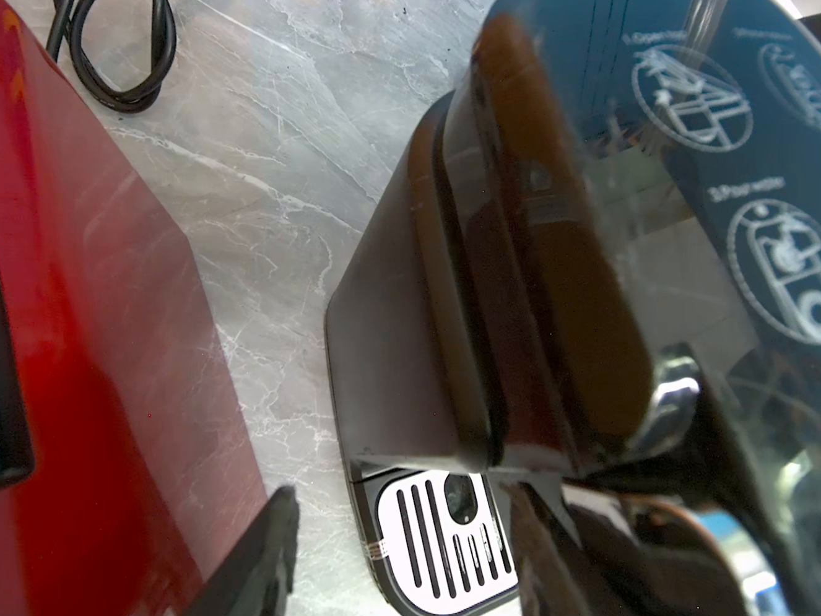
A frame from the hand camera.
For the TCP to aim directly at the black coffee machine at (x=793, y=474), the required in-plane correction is 5.1 cm to the right and 4.1 cm up.
